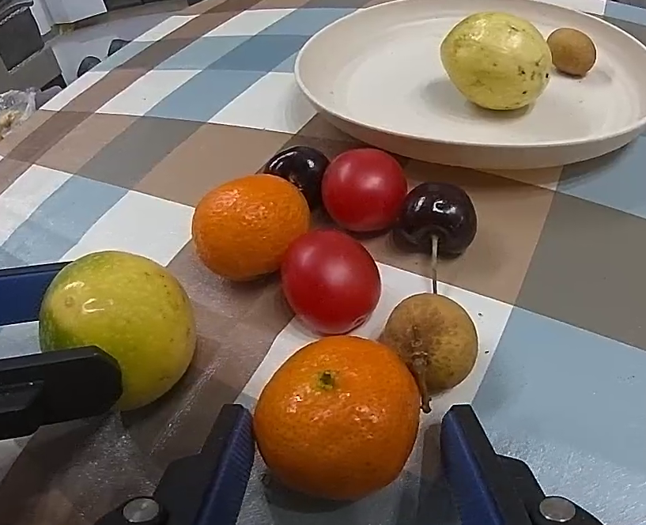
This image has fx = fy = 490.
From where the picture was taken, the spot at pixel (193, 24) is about 17.4 inches away.
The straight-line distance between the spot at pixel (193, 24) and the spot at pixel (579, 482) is 19.5 inches.
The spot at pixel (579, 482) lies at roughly 4.2 inches from the camera.
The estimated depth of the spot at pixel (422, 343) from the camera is 4.8 inches.
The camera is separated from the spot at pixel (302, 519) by 4.6 inches.
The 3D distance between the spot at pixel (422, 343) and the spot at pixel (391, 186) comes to 2.6 inches.
